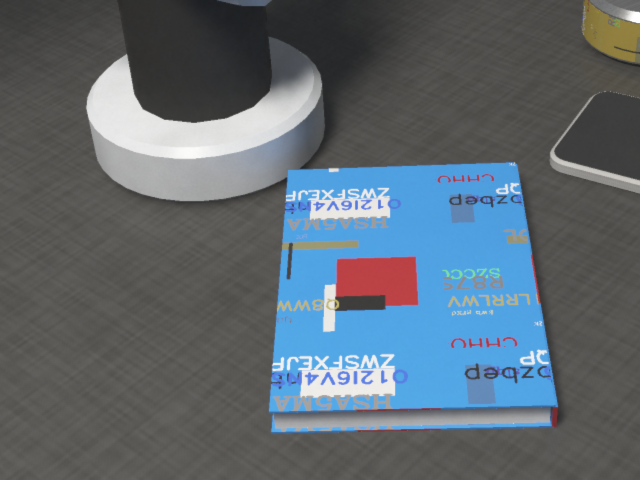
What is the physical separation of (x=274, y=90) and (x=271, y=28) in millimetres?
138

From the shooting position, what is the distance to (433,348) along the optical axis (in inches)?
21.33

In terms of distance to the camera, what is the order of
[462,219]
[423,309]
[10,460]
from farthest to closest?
[462,219] > [423,309] > [10,460]

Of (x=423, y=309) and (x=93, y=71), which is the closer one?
(x=423, y=309)

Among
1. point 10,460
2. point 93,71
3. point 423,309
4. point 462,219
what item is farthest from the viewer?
point 93,71

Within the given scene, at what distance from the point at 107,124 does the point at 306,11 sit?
0.208 metres

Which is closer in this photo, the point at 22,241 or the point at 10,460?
the point at 10,460

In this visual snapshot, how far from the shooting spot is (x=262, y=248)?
2.050 feet

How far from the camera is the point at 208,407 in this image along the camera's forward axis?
54.1 cm

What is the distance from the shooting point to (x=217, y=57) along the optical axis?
63.3cm

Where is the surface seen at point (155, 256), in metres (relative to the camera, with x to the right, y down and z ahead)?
(-0.082, 0.008, 0.625)

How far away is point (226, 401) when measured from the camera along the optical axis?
0.543m

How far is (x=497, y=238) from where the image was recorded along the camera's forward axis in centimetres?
59.9

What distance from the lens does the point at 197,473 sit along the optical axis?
512 mm

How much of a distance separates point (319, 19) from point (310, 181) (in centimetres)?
19.7

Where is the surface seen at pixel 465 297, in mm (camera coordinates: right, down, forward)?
(66, 26, 567)

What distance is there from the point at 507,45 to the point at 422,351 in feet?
0.950

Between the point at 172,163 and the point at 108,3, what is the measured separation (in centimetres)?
24.4

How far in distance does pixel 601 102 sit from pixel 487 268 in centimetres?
16.5

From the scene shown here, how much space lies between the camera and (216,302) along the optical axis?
1.951 ft

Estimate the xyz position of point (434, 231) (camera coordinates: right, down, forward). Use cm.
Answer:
(5.5, -0.4, 60.6)

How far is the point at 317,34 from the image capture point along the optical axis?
2.596 feet

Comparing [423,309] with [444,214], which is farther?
[444,214]
